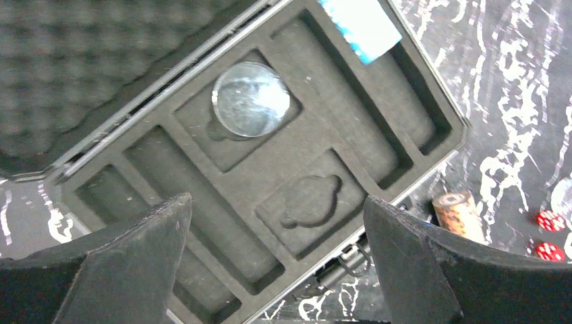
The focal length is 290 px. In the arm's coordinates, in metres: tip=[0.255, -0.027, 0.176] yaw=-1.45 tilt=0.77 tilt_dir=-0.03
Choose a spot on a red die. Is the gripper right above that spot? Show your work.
Red die: pixel (545, 251)
Going straight down, the gripper lands at: (259, 170)
Error right in the picture ≈ 0.370 m
Error up in the picture ≈ -0.116 m
Picture right, in the arm's axes = (cos(yaw), sin(yaw)) = (cos(-1.45), sin(-1.45)) = (0.121, -0.993)
Picture up, in the arm's axes = (-sin(yaw), cos(yaw)) = (0.993, 0.121)
Move = error right × picture right + error up × picture up = 0.370 × (0.121, -0.993) + (-0.116) × (0.993, 0.121) = (-0.070, -0.381) m
Goal = tip + move = (0.255, -0.027) + (-0.070, -0.381) = (0.185, -0.408) m
Distance to move = √((-0.070)² + (-0.381)²) = 0.387 m
Lined up (within 0.02 m)? 0.387 ≥ 0.02, so no
